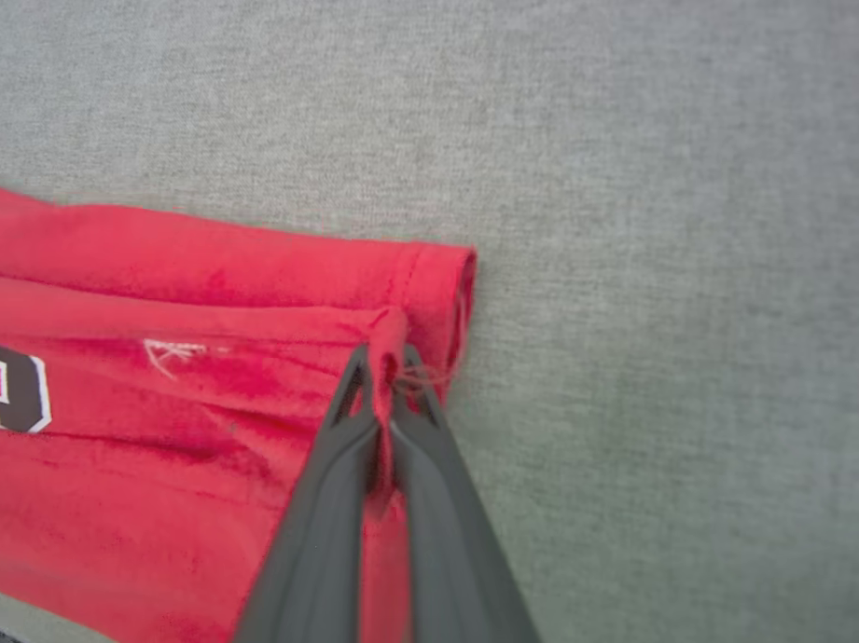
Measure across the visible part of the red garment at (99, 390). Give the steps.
Real size: about 15.0 cm
Opposite edges: (63, 615), (129, 208)
Size in the image = sqrt((129 - 63)^2 + (615 - 208)^2) = 412 px
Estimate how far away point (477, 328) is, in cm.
12.7
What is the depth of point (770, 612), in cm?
10.3
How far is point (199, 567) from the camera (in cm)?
13.9
